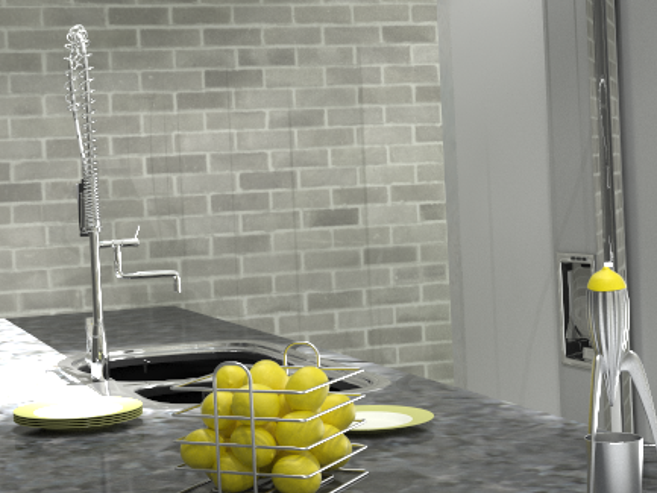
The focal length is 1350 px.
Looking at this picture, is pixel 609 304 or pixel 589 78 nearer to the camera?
pixel 609 304

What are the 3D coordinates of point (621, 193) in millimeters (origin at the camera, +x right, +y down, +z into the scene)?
(773, -142, 3643)

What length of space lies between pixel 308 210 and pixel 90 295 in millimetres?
1007

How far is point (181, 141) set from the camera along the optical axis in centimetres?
554

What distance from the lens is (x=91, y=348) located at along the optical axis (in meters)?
2.74

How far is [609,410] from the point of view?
3771mm

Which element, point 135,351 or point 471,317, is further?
point 471,317

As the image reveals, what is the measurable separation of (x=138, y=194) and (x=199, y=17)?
0.78 m

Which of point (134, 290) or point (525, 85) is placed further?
point (134, 290)

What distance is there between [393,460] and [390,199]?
4.04 metres

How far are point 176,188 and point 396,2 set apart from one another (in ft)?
4.21

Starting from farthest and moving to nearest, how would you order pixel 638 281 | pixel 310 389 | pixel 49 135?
1. pixel 49 135
2. pixel 638 281
3. pixel 310 389

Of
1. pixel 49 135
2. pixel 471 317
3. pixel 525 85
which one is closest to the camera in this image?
pixel 525 85

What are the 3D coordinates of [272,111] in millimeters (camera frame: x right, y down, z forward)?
(-238, -572, 5681)

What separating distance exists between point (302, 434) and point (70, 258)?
3.86 metres

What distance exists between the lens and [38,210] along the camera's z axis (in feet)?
17.5

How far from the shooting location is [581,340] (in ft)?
13.2

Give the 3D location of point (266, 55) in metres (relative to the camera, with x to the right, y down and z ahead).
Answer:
(-0.26, -0.81, 5.66)

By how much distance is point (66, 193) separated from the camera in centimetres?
537

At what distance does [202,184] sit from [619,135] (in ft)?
7.66

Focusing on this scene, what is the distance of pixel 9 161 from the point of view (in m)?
5.28

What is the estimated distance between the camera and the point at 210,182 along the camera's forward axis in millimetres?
5589

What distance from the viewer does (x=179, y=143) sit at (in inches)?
218
